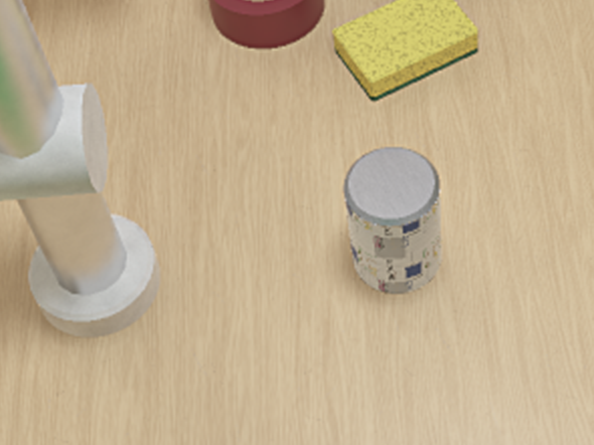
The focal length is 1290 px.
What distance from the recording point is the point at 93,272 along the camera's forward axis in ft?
3.363

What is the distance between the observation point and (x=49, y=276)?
1062mm

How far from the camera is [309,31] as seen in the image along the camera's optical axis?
48.08 inches

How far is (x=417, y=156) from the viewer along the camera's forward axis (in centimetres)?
99.7

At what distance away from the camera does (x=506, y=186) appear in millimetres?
1105

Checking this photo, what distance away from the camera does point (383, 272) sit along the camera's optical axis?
1029 mm

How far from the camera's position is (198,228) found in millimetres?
1115

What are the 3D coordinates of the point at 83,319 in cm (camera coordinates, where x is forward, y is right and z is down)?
(104.0, -16.9, 7.6)

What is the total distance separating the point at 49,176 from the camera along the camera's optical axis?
89.9 cm

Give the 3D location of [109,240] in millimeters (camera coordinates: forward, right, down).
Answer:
(1017, -145, 14)

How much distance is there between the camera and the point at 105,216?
999 mm
